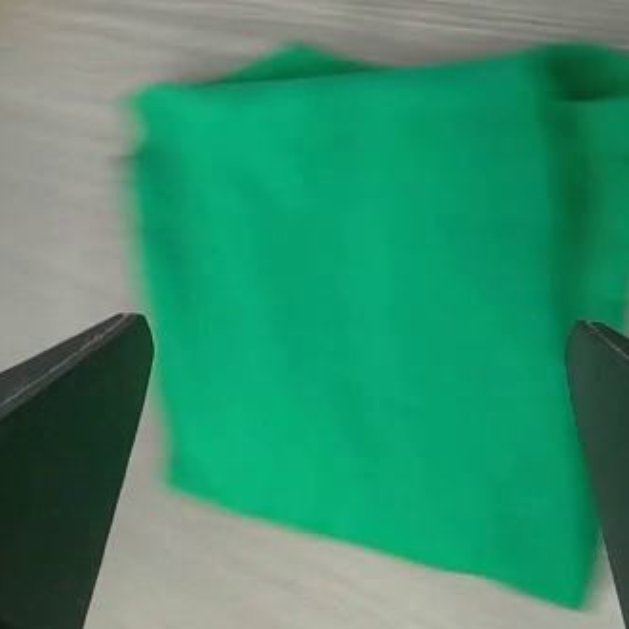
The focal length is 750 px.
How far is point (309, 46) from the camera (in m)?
0.319
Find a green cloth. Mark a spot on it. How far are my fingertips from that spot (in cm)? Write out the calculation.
Where the fingertips would meet: at (352, 333), depth ≈ 14.9 cm
Green cloth: at (378, 244), depth ≈ 29.6 cm
Forward = object depth - fingertip depth = 29.6 - 14.9 = 14.7 cm
Right of the fingertips ≈ 0.7 cm
Down from the fingertips ≈ -1.7 cm
Distance = √(forward² + right² + down²) = √(14.7² + 0.7² + (-1.7)²) = 14.8 cm
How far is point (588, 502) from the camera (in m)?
0.274
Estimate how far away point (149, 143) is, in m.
0.357
